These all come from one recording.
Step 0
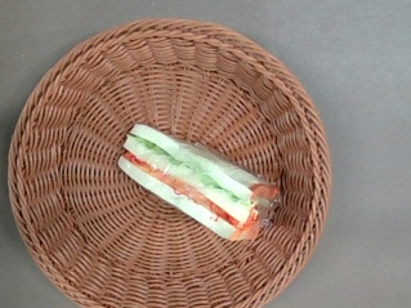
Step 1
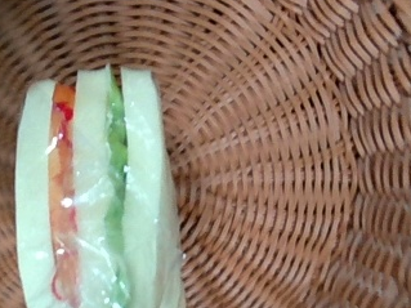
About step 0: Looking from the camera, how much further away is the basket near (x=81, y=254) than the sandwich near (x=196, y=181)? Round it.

3 inches

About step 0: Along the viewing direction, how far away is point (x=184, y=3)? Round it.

19 inches

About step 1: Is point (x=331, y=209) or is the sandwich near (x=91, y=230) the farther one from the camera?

point (x=331, y=209)

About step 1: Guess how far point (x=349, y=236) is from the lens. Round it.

10 inches

